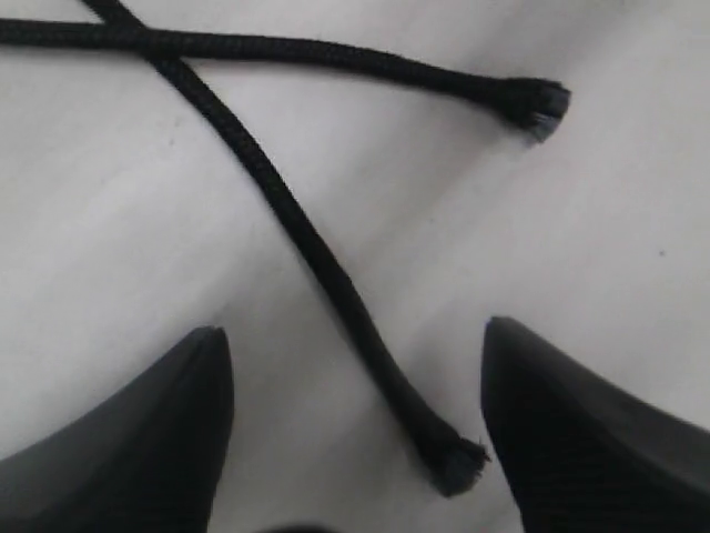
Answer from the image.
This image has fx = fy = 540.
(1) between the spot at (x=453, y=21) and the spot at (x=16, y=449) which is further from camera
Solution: the spot at (x=453, y=21)
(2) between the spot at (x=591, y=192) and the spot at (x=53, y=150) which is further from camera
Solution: the spot at (x=591, y=192)
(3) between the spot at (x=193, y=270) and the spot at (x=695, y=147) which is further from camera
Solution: the spot at (x=695, y=147)
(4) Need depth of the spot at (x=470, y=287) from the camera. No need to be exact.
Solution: 6 inches
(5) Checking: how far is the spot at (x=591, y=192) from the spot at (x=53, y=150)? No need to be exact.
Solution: 6 inches
